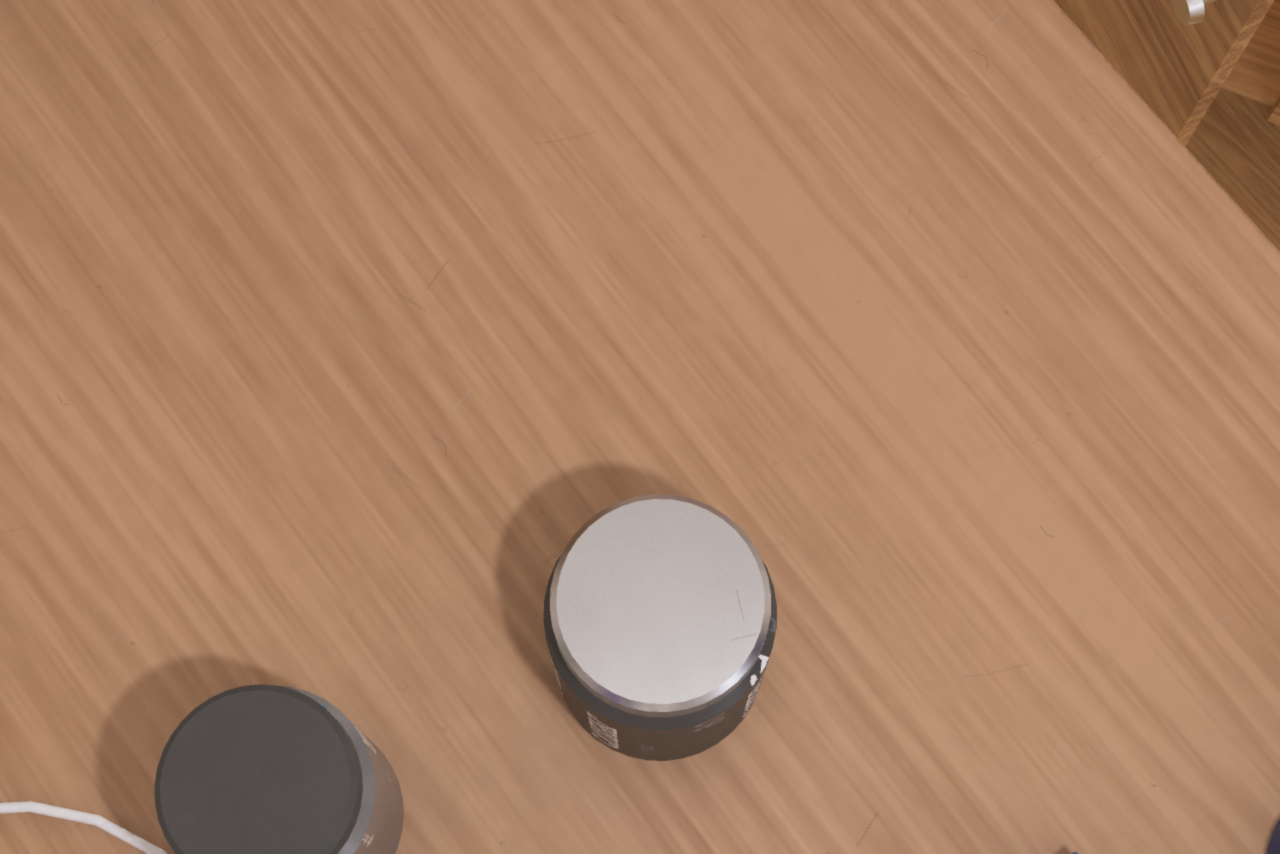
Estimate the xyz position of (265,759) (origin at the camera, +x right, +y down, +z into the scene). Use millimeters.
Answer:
(-107, 95, 584)

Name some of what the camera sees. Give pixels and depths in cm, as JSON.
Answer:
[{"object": "jar", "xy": [275, 779], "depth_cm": 58.2}]

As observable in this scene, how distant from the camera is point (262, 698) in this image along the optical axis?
23.17 inches

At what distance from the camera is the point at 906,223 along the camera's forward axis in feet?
2.410

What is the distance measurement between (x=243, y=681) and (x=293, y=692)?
0.348 feet

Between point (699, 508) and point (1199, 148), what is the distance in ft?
3.979

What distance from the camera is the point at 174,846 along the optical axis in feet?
1.897

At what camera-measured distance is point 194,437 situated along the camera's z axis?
2.342ft

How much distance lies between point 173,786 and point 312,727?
0.138 feet

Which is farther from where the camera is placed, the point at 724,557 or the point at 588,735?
the point at 588,735

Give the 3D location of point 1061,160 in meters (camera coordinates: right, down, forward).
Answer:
(0.152, -0.096, 0.741)

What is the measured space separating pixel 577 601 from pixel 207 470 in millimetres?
179

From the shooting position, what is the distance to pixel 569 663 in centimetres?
59.1

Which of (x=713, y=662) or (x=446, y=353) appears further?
(x=446, y=353)

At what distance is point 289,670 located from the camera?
691mm

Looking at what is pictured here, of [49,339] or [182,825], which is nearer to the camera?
[182,825]

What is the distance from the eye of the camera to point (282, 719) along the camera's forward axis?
23.11 inches

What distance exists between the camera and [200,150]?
74.4cm
